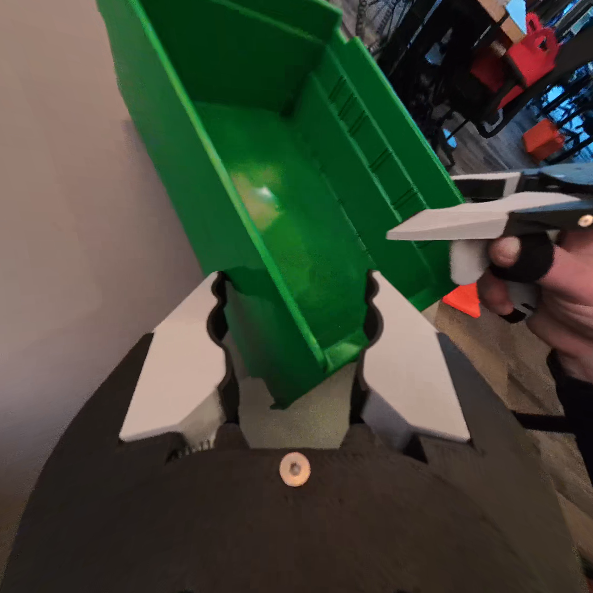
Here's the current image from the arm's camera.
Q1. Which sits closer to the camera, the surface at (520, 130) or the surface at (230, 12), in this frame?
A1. The surface at (230, 12)

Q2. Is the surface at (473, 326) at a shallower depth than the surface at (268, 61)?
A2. No

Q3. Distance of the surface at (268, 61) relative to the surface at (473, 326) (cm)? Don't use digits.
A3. One hundred seventy-two centimetres

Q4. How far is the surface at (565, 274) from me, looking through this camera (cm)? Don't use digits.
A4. Sixteen centimetres

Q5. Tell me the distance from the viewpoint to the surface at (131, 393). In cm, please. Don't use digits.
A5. Seven centimetres

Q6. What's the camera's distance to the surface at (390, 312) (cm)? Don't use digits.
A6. Ten centimetres

